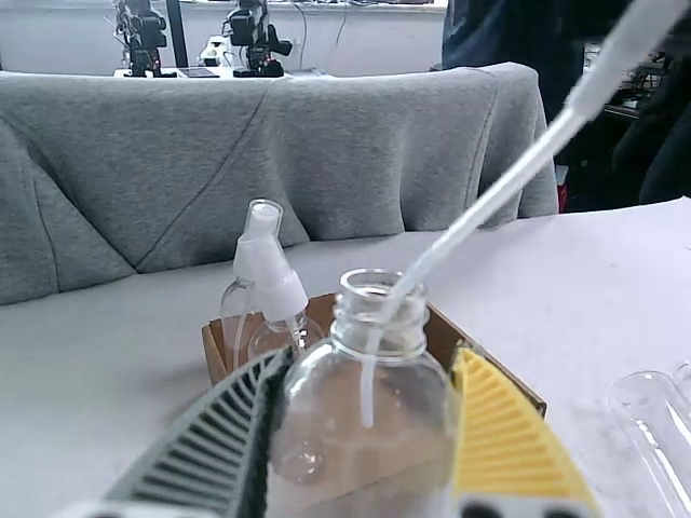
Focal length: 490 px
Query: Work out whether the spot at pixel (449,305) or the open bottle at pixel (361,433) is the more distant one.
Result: The spot at pixel (449,305).
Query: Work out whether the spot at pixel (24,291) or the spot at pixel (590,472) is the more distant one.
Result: The spot at pixel (24,291).
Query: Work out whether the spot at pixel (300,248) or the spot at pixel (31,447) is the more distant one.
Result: The spot at pixel (300,248).
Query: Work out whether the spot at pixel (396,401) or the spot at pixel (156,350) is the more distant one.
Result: The spot at pixel (156,350).
